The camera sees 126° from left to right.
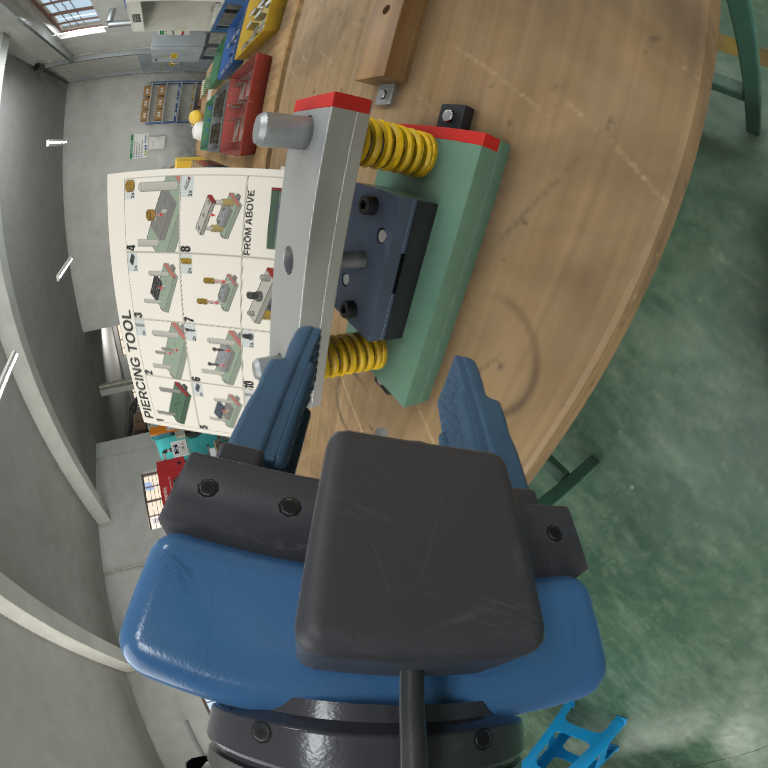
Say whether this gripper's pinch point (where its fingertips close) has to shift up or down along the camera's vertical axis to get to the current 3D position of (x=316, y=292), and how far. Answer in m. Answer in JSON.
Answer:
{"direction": "up", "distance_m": 0.044}

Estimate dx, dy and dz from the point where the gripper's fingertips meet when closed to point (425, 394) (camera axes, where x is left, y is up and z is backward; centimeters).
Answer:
(-3.3, -1.6, -11.7)

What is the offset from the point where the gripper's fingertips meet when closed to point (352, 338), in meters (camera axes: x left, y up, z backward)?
(0.024, 0.027, -0.105)

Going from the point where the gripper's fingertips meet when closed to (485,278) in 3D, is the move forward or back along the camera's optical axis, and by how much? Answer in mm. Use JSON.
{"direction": "forward", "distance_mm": 52}

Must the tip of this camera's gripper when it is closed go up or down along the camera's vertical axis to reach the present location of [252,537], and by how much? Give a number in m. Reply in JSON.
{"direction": "down", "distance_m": 0.036}

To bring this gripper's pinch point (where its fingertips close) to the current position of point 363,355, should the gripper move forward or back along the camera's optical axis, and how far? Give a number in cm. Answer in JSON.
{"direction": "forward", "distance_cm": 10.3}

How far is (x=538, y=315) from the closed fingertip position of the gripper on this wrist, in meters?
0.098

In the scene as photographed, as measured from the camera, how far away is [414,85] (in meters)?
0.212

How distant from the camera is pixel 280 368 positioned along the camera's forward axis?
11.7 centimetres

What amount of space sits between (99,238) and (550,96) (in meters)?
11.440

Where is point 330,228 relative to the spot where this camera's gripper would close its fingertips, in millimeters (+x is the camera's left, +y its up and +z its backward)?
(28, 75, -13)

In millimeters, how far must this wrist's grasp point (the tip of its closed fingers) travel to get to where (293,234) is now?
98

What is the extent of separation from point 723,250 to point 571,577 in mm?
1000

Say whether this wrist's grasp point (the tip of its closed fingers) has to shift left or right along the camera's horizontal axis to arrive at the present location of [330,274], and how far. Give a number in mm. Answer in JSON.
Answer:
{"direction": "left", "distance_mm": 30}

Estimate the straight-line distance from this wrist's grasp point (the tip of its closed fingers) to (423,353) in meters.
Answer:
0.089

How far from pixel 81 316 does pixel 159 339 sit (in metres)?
11.921

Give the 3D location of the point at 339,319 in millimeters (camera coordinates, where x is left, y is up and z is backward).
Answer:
(50, 72, -385)

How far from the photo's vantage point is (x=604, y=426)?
3.054ft

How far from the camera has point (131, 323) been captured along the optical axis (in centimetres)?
41.7

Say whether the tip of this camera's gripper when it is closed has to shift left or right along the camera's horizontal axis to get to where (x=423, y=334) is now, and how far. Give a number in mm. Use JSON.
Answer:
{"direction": "right", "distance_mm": 27}
